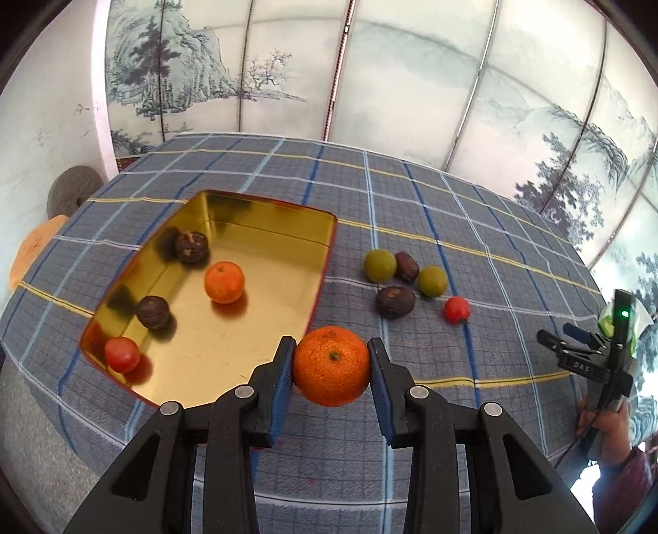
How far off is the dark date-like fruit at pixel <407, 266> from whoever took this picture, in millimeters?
About 275 mm
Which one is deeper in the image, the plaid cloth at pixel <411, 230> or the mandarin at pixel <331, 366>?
The plaid cloth
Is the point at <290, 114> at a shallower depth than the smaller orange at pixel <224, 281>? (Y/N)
N
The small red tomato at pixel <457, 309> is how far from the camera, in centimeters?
About 24.5 cm
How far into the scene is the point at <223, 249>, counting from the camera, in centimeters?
About 27.8 cm
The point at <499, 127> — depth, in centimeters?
About 67.9 cm
